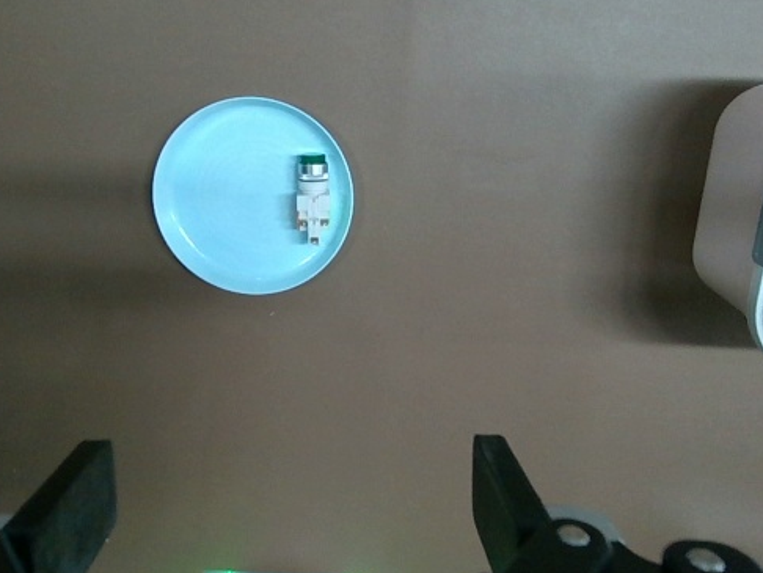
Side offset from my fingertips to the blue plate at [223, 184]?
Left by 9.5cm.
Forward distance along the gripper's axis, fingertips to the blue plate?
41.6cm.
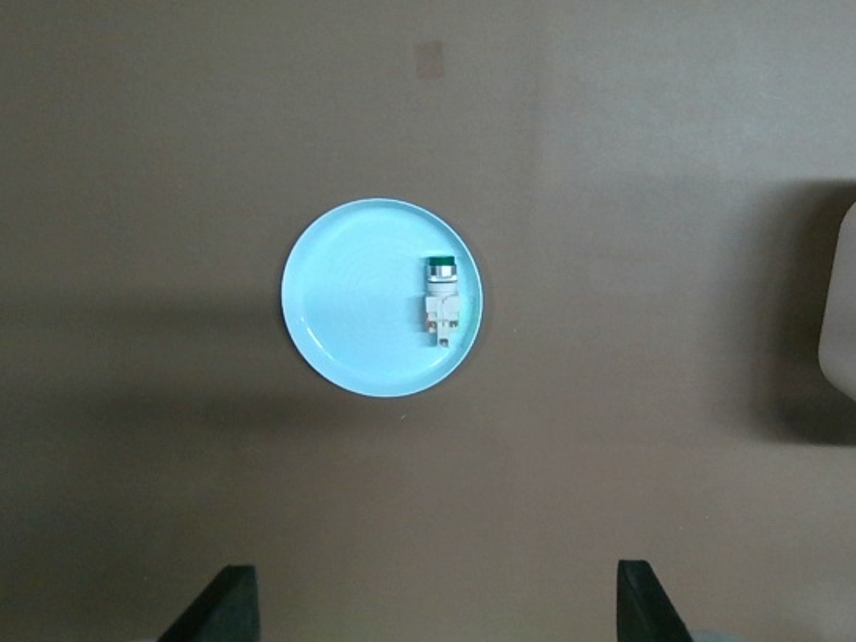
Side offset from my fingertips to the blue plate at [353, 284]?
Left by 10.8cm.
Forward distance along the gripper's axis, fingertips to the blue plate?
41.8cm.
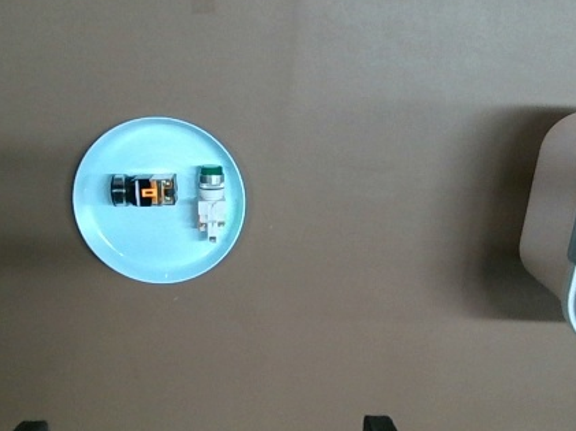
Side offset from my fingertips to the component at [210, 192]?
Left by 2.6cm.
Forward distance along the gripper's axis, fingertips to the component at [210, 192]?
40.4cm.
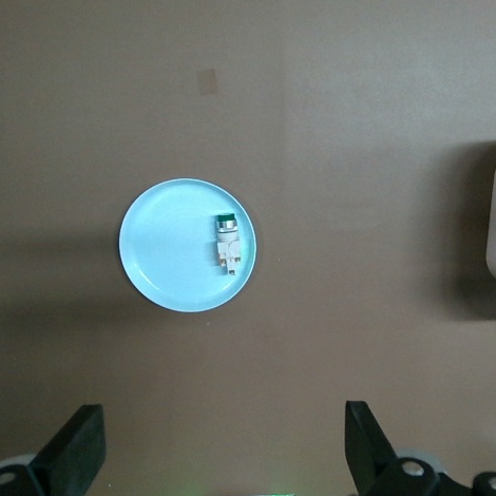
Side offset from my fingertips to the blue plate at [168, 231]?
Left by 10.7cm.
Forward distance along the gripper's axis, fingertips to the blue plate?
40.8cm.
